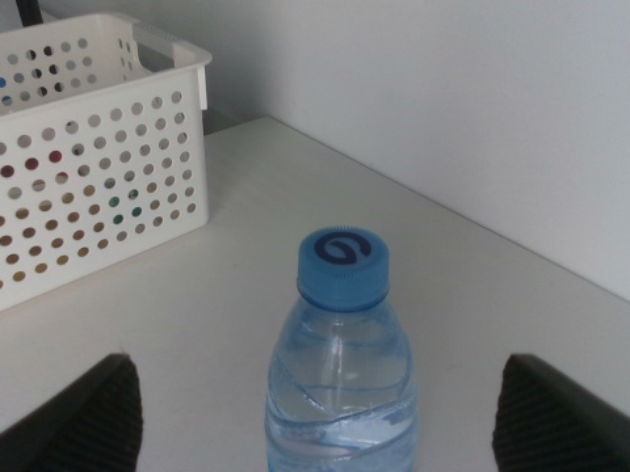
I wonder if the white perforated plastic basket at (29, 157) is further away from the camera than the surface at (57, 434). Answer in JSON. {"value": true}
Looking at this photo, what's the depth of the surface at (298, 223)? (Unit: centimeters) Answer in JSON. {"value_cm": 52.8}
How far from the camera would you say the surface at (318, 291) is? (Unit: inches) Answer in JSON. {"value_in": 7.8}
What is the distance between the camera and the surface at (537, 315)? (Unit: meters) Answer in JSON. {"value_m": 0.427}
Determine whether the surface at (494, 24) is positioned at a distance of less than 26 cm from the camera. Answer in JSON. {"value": false}
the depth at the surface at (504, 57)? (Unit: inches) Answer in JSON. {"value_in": 17.0}
